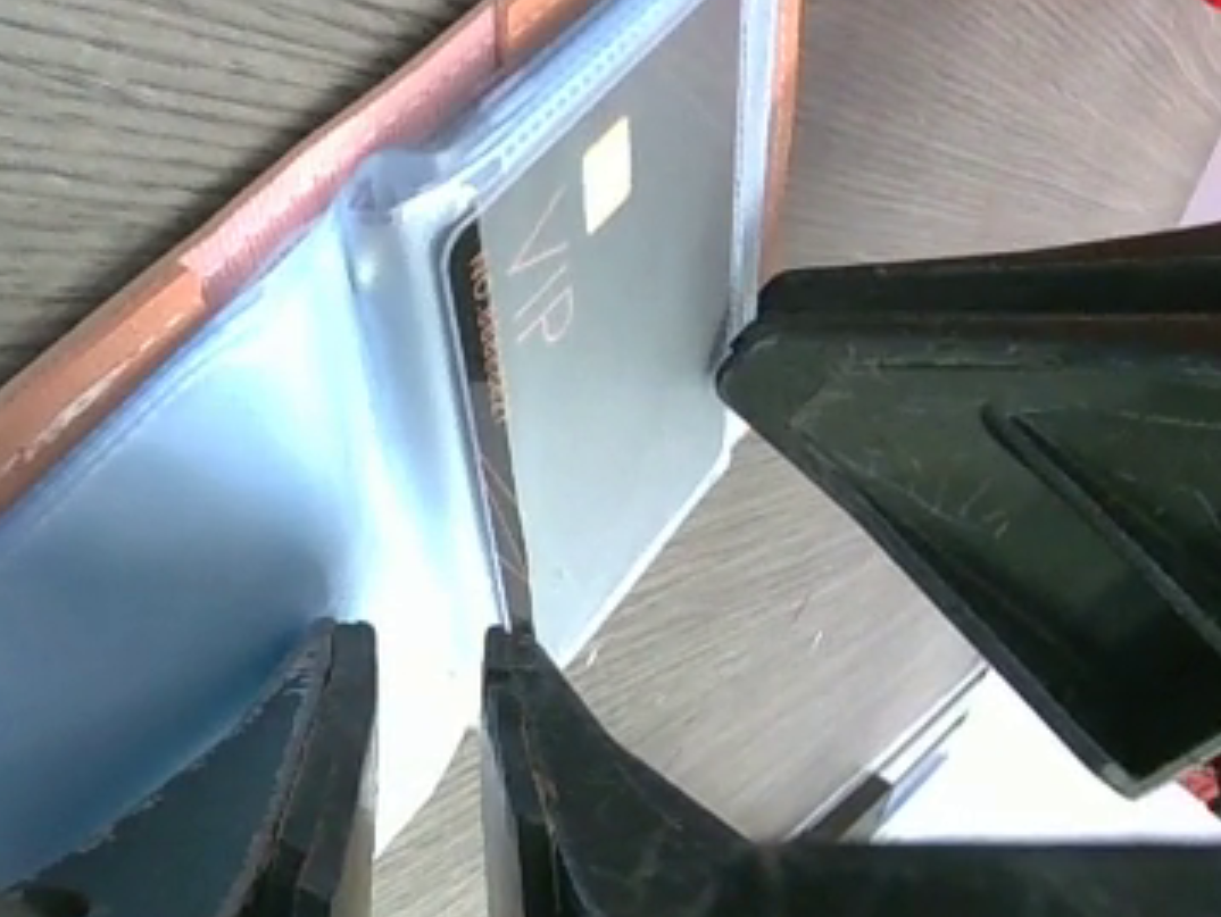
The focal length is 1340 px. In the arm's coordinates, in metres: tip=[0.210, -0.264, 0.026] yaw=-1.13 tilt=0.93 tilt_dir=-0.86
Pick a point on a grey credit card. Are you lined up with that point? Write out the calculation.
Grey credit card: at (591, 277)
Going straight down, the gripper lands at: (381, 631)
Offset right in the picture ~ 0.031 m
Offset up in the picture ~ 0.033 m
Picture right, in the arm's axes = (cos(yaw), sin(yaw)) = (cos(-1.13), sin(-1.13)) = (0.427, -0.904)
Picture up, in the arm's axes = (-sin(yaw), cos(yaw)) = (0.904, 0.427)
Move = offset right * picture right + offset up * picture up = 0.031 * (0.427, -0.904) + 0.033 * (0.904, 0.427) = (0.043, -0.014) m
New position = tip + move = (0.210, -0.264) + (0.043, -0.014) = (0.253, -0.278) m
Length of the move = sqrt(0.043**2 + (-0.014)**2) = 0.045 m
Lined up (within 0.02 m)? 0.045 >= 0.02, so no
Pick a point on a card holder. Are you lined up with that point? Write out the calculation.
Card holder: at (281, 485)
Going straight down, the gripper lands at: (381, 631)
Offset right in the picture ~ -0.013 m
Offset up in the picture ~ 0.027 m
Picture right, in the arm's axes = (cos(yaw), sin(yaw)) = (cos(-1.13), sin(-1.13)) = (0.427, -0.904)
Picture up, in the arm's axes = (-sin(yaw), cos(yaw)) = (0.904, 0.427)
Move = offset right * picture right + offset up * picture up = -0.013 * (0.427, -0.904) + 0.027 * (0.904, 0.427) = (0.019, 0.023) m
New position = tip + move = (0.210, -0.264) + (0.019, 0.023) = (0.229, -0.241) m
Length of the move = sqrt(0.019**2 + 0.023**2) = 0.030 m
Lined up (within 0.02 m)? 0.030 >= 0.02, so no
